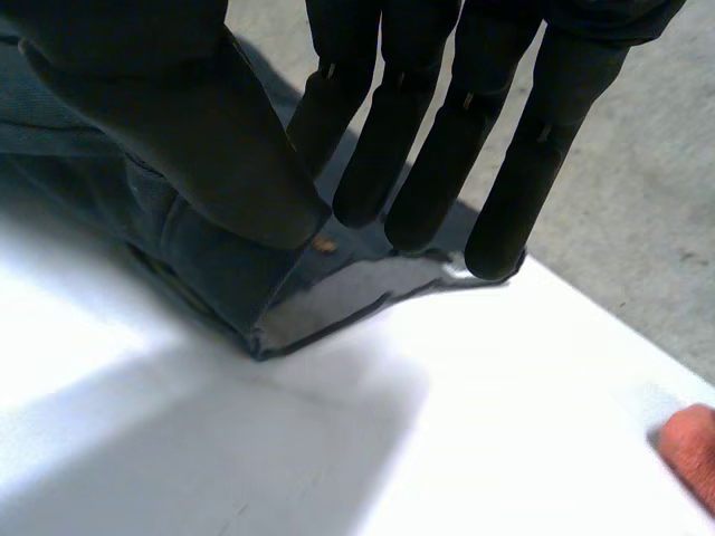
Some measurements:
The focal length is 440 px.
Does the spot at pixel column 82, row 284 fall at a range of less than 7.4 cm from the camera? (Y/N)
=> N
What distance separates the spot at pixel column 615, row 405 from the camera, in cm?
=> The spot at pixel column 615, row 405 sits about 30.3 cm away.
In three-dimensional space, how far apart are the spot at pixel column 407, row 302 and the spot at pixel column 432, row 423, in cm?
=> Looks like 9.7 cm.
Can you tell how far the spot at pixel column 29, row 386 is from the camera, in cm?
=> Approximately 11.6 cm.
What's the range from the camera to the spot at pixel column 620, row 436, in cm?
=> The spot at pixel column 620, row 436 sits about 26.8 cm away.
